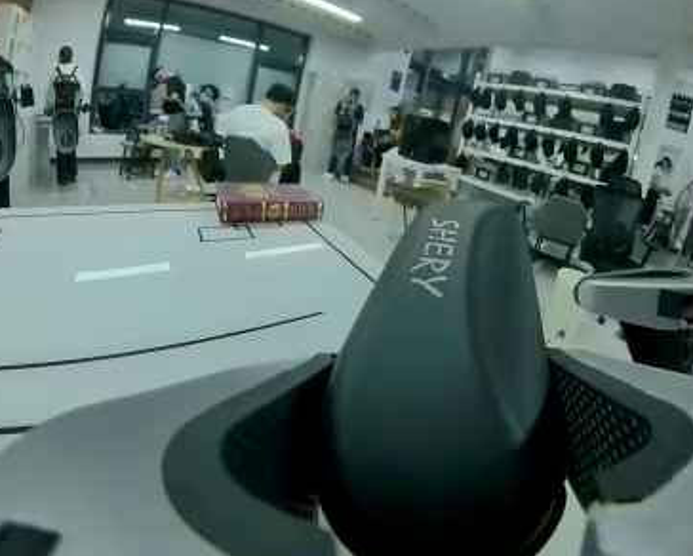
<question>Tell me which of the spot at pixel 636,21 and the spot at pixel 402,0 sits nearer to the lens.</question>
<answer>the spot at pixel 636,21</answer>
<question>If I drew a straight line from the spot at pixel 642,311 to the spot at pixel 193,143, how long would it be?</question>
<answer>2.51 m</answer>
<question>What's the distance between the spot at pixel 678,61 and the spot at pixel 267,120?</question>
<answer>3.93 m</answer>
